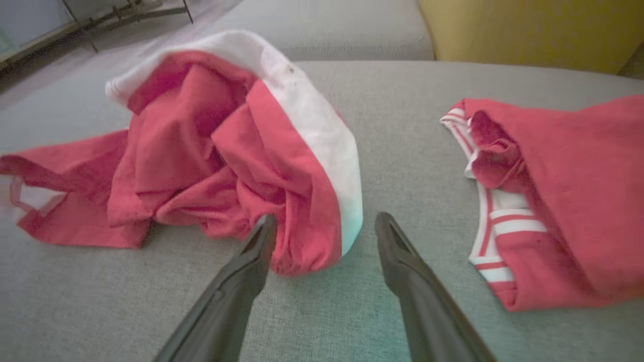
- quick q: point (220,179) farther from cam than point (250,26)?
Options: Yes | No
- No
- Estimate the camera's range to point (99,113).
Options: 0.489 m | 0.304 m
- 0.304 m
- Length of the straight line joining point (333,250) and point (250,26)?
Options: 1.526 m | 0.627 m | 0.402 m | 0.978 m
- 0.627 m
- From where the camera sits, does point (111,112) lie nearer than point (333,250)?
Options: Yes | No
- No
